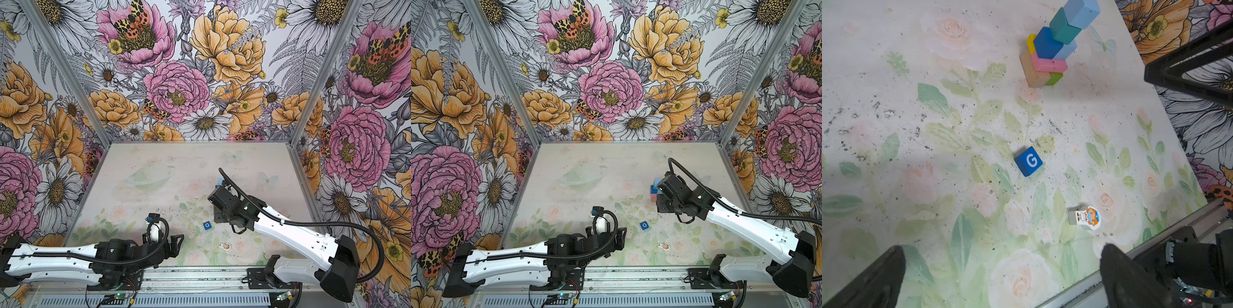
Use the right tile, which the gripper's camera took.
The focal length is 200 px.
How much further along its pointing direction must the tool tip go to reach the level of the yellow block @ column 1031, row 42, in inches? 12.0
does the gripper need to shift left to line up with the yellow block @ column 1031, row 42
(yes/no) No
